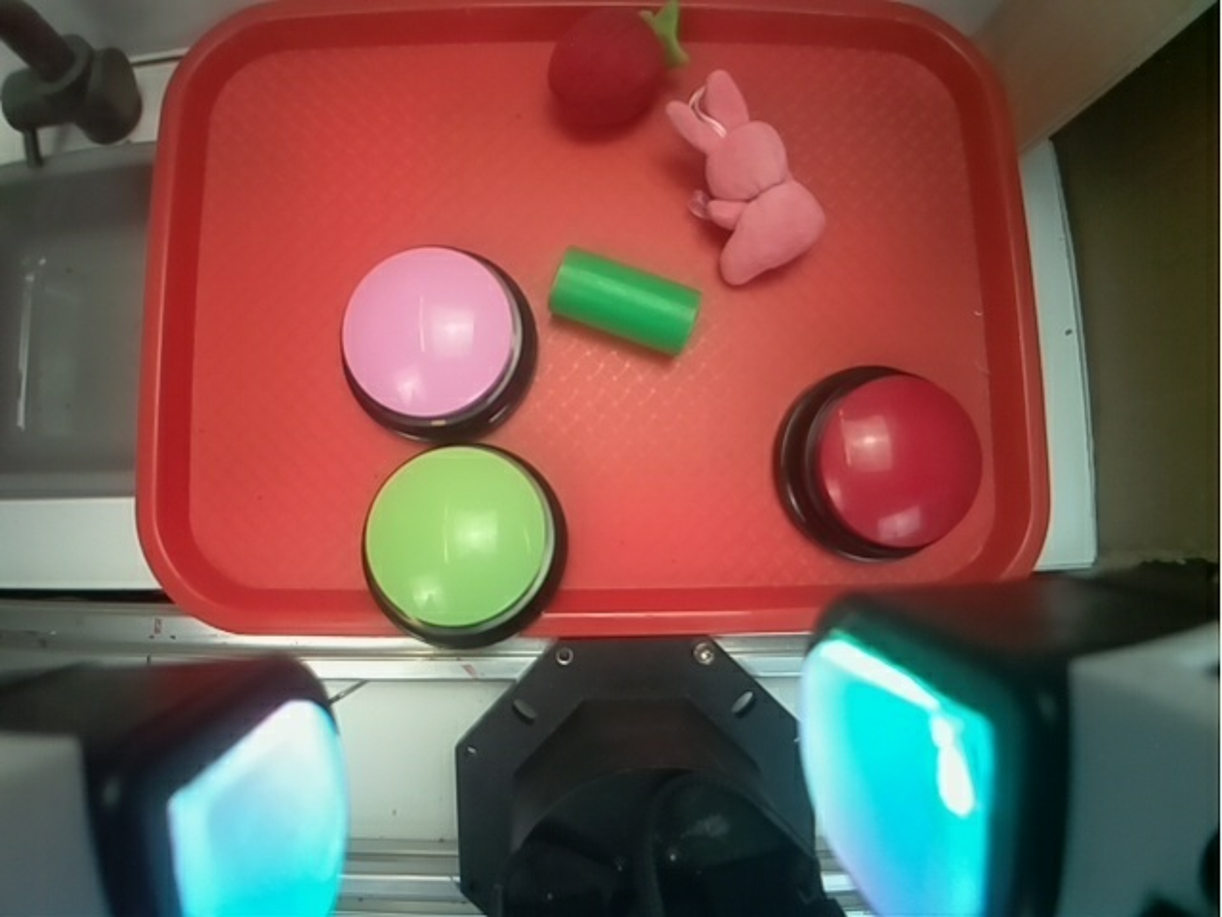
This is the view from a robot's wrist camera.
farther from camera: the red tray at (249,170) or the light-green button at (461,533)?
the red tray
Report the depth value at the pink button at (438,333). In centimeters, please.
roughly 25.2 centimeters
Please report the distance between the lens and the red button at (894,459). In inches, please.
roughly 9.5 inches
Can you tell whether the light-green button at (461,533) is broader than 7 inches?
no
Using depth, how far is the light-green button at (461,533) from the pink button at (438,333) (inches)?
roughly 3.2 inches
